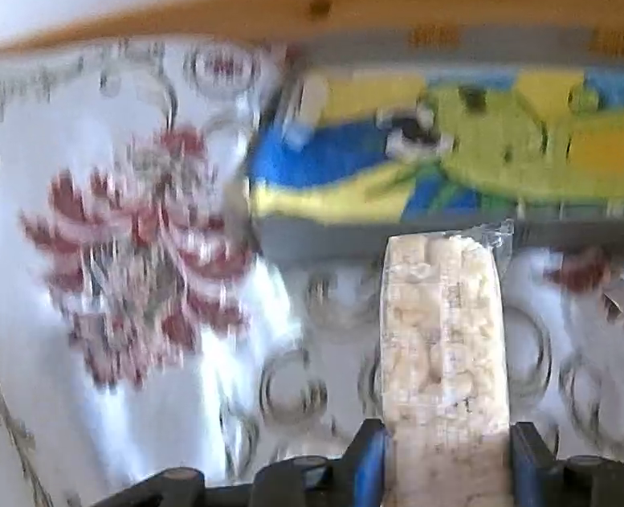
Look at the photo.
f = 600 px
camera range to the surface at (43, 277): 336 millimeters.
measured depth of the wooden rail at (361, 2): 519 millimeters.
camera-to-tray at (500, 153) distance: 451 millimeters.
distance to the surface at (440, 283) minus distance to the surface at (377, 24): -355 millimeters.
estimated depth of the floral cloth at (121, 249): 374 millimeters.
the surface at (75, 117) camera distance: 407 millimeters.
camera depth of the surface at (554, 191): 406 millimeters.
